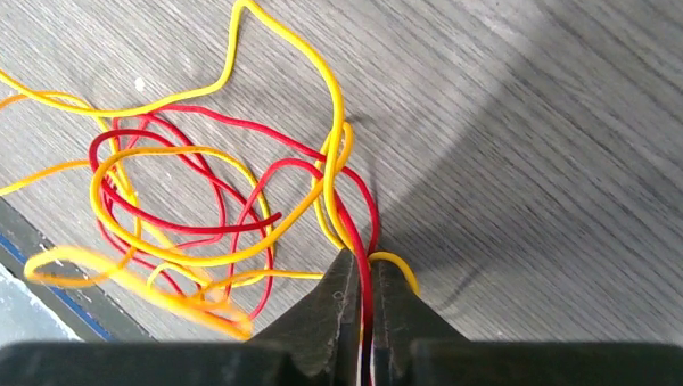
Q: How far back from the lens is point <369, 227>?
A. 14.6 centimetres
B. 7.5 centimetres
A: A
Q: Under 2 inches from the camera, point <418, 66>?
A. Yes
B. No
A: B
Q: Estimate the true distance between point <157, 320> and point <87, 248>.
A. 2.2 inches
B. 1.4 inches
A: A
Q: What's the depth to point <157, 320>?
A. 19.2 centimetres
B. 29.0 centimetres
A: B
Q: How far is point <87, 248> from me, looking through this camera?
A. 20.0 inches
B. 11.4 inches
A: B
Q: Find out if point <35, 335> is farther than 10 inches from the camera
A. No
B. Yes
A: B
